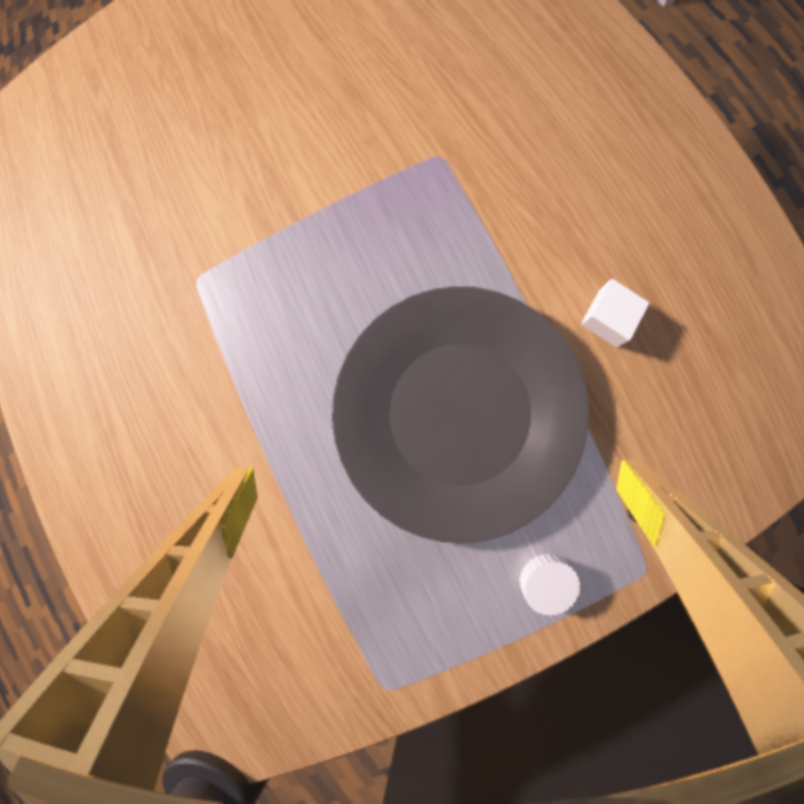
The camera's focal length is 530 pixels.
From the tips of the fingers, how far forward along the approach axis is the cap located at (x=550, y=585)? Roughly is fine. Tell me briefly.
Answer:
Still 15 centimeters.
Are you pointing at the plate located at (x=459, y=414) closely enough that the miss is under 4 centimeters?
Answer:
no
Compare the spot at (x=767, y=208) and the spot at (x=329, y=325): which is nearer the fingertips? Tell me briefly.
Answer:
That's the spot at (x=329, y=325).
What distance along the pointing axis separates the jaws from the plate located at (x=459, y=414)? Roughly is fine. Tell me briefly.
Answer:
Approximately 23 centimeters.
